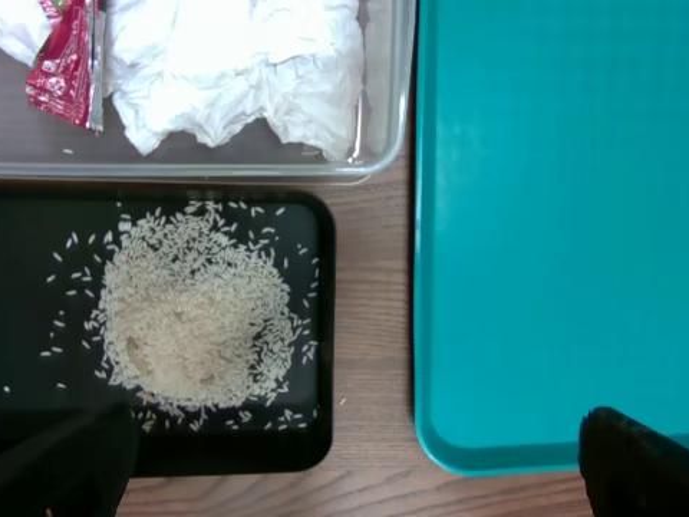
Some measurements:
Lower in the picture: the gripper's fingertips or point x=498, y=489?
Point x=498, y=489
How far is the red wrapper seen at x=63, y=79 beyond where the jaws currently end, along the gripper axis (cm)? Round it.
20 cm
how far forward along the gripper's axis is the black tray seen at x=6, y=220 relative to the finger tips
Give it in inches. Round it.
8 in
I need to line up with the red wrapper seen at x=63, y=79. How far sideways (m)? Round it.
Left by 0.16 m
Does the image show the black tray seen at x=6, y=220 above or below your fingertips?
Above
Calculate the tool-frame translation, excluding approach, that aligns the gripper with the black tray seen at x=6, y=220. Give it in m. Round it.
Left by 0.23 m, then down by 0.04 m
